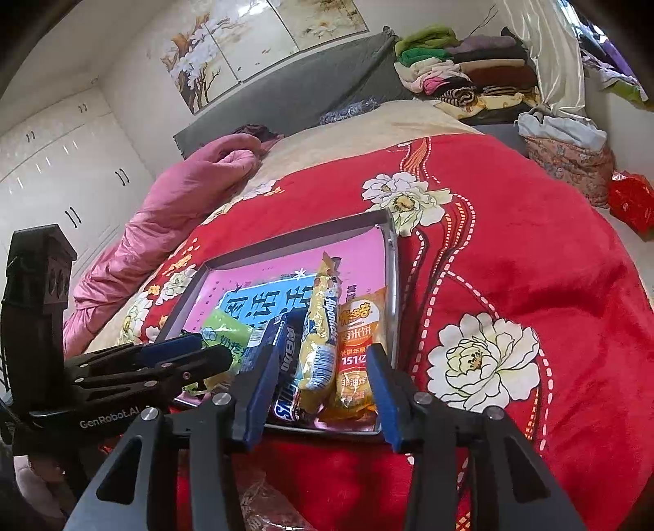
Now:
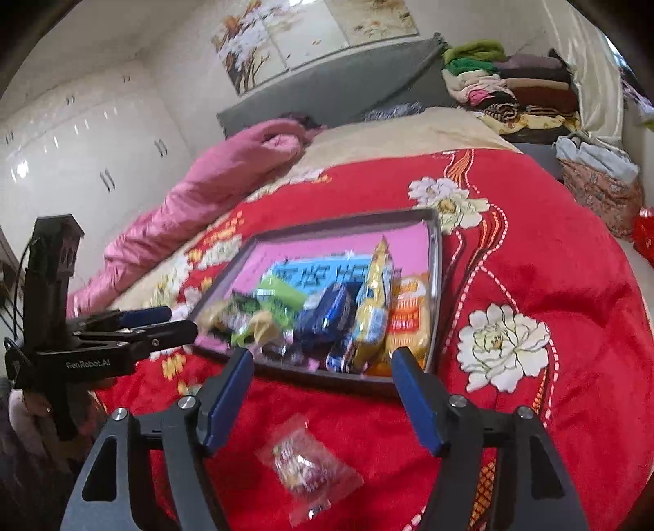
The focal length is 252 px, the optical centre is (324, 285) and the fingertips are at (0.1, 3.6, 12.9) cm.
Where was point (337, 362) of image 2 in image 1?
[286, 409]
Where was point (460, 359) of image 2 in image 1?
[431, 389]
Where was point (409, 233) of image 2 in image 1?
[364, 241]
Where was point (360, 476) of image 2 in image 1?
out of view
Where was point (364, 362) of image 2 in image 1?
[318, 404]
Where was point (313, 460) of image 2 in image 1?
[274, 517]
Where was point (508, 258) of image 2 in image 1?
[479, 256]
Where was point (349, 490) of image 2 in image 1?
out of view
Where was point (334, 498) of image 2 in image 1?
out of view
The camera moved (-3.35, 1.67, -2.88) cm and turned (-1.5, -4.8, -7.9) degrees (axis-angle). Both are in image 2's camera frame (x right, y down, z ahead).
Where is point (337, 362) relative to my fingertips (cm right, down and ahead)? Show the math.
In image 1: (286, 409)
Lens distortion: too large to triangulate
Depth by eye ≈ 18.6 cm
Right of the camera ≈ 1.0 cm
Down from the camera ≈ 5.9 cm
Offset = (right, down, depth) - fingertips = (1.0, 5.9, 18.6) - (0.1, 3.6, 12.9) = (0.9, 2.3, 5.7) cm
Between the fingers? no
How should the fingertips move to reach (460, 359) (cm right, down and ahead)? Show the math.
In image 1: (431, 389)
Lens distortion: large, but it mostly cancels out here
With the camera's turn undone = (431, 389) rotated by (1.5, 4.8, 7.9) degrees = (440, 401)
Disparity in y = 401 - 359 = 42 px
Pixels from centre = 401 - 285 = 116 px
Depth = (focal length * move down - pixels from centre * move ahead) / disparity = (252 * 1.67 - 116 * (-2.88)) / 42 = (420.84 - (-334.08)) / 42 = 754.92 / 42 = 18.0 cm
Right of the camera ≈ 11.3 cm
Down from the camera ≈ 6.1 cm
Offset = (right, down, depth) - fingertips = (11.3, 6.1, 18.0) - (0.1, 3.6, 12.9) = (11.2, 2.5, 5.1) cm
Between the fingers? no
